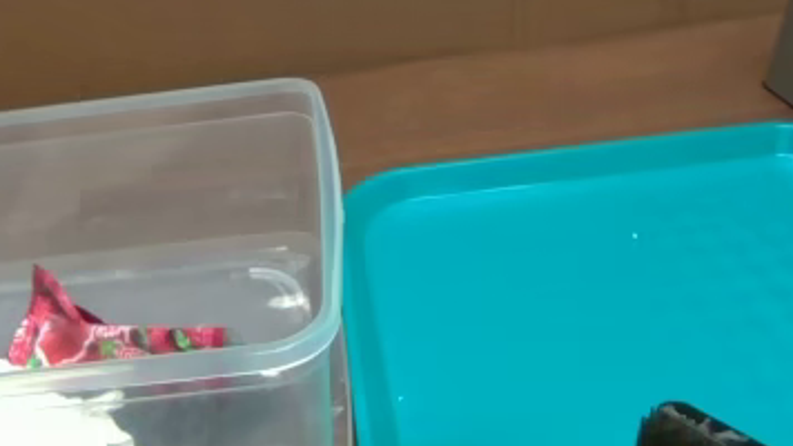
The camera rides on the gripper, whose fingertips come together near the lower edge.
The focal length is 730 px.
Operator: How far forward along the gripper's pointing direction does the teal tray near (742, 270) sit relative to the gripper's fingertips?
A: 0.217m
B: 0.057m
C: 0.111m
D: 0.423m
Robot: A
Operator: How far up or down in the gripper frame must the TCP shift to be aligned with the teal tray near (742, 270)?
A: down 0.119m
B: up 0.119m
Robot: A
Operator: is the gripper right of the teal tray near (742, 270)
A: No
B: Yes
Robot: A
